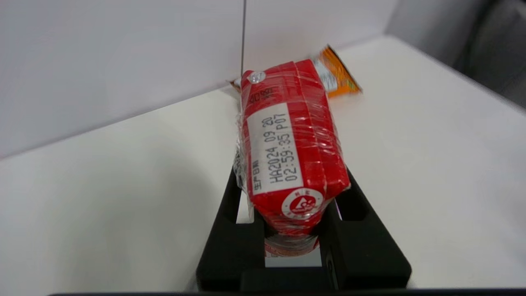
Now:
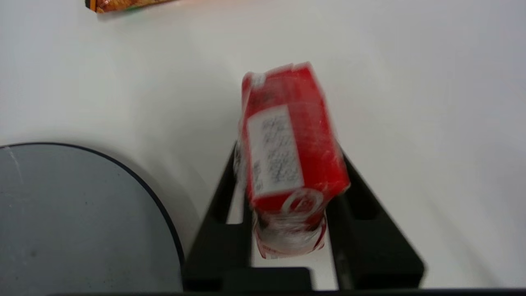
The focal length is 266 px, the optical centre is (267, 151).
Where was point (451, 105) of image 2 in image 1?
[475, 181]
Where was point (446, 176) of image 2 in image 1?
[489, 223]
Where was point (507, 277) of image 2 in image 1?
out of view
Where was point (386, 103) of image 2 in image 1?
[441, 182]
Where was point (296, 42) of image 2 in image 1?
[377, 145]
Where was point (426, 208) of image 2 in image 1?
[487, 242]
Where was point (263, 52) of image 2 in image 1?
[361, 152]
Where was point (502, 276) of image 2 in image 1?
out of view
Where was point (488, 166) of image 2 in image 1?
[507, 216]
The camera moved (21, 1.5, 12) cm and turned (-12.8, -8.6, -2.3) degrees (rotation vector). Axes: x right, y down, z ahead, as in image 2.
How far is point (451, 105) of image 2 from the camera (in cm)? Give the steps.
Same point in image 1: (475, 181)
Lens distortion: small
Corrected for the turn = (475, 181) rotated by (12.8, 8.6, 2.3) degrees = (547, 132)
Disparity in x = 547 - 451 = 96 px
Pixels from centre = 547 - 267 = 280 px
Depth = (focal length * move right - pixels from centre * move ahead) / disparity = (266 * 21 - 280 * 12) / 96 = (5586 - 3360) / 96 = 2226 / 96 = 23.2 cm
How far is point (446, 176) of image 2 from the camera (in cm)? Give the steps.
Same point in image 1: (489, 223)
Lens distortion: small
Corrected for the turn = (489, 223) rotated by (12.8, 8.6, 2.3) degrees = (553, 178)
Disparity in x = 553 - 446 = 107 px
Pixels from centre = 553 - 267 = 286 px
Depth = (focal length * move right - pixels from centre * move ahead) / disparity = (266 * 21 - 286 * 12) / 107 = (5586 - 3432) / 107 = 2154 / 107 = 20.1 cm
